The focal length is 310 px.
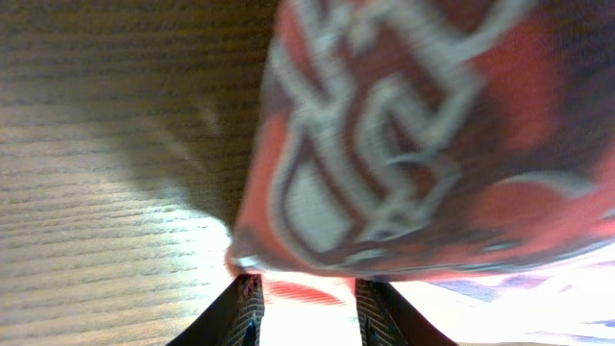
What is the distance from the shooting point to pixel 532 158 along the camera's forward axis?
0.318 ft

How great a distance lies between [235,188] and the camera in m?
0.097

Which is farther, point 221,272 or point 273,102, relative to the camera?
point 221,272

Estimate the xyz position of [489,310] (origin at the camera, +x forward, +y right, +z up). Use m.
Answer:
(0.140, 0.082, -0.062)

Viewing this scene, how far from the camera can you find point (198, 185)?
0.094m

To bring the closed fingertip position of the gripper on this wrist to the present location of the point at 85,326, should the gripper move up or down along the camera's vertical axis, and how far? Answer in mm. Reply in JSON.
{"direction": "down", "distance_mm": 23}

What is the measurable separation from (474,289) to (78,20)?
0.157 m

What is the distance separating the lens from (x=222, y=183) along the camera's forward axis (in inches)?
3.75

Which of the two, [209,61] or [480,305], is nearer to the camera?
[209,61]

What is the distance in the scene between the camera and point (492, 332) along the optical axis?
0.152 m

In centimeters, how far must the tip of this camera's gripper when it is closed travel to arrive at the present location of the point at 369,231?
2.6

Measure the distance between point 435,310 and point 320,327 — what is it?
0.051 meters

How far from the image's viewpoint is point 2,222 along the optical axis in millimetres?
88

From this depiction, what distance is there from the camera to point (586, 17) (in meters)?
0.080

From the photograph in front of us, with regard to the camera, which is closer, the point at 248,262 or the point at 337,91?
the point at 337,91

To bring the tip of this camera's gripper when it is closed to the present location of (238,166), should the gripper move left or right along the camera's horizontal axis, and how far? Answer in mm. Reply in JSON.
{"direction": "left", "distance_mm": 20}

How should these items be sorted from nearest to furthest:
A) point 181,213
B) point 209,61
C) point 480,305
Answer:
point 209,61 → point 181,213 → point 480,305

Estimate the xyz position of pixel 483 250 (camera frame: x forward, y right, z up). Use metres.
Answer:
(0.110, 0.062, -0.027)

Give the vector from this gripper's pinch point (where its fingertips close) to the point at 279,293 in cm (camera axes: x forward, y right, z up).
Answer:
(2.4, -1.1, -1.2)

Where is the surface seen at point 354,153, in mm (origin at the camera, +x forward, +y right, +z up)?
(90, 13, 6)

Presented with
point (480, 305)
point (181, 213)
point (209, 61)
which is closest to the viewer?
point (209, 61)

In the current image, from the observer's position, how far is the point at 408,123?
88mm

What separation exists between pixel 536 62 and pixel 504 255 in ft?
0.218

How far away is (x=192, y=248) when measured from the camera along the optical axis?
106 millimetres

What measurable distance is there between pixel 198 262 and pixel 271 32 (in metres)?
0.079

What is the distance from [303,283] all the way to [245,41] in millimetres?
83

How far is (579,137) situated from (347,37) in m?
0.079
